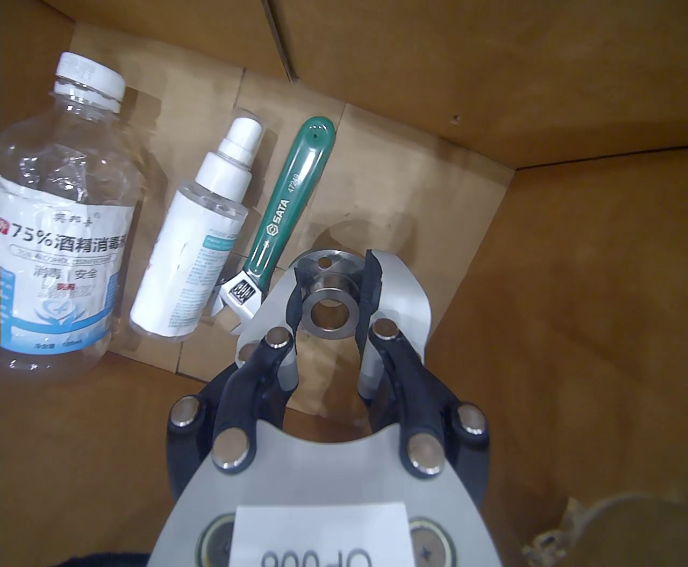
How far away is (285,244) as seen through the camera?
168 mm

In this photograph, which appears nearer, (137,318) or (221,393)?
(221,393)

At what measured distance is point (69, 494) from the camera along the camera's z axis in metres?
0.107

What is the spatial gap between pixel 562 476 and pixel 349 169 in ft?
0.541

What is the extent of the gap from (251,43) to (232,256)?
11.7 cm

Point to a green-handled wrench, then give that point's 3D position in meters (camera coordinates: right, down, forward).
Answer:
[290,199], at (-0.027, -0.044, 0.155)

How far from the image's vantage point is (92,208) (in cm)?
12.6

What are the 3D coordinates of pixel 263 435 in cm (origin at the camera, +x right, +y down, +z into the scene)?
(-1.7, 3.9, 6.1)

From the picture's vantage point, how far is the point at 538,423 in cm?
8.6

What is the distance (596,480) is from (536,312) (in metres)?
0.059

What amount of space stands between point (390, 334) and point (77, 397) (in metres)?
0.202

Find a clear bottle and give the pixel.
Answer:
(58, 215)

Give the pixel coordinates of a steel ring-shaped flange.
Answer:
[328,312]

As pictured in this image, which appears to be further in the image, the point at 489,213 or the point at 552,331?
the point at 489,213

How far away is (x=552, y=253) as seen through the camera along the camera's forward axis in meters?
0.104

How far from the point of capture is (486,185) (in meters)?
0.155

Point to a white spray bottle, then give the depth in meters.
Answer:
[194,248], 0.136 meters

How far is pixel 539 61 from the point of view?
0.066 meters

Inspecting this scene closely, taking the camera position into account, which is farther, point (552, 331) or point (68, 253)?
point (68, 253)

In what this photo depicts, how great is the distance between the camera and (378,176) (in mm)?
158

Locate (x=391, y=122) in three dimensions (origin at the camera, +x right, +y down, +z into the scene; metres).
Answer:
(0.033, -0.089, 0.149)
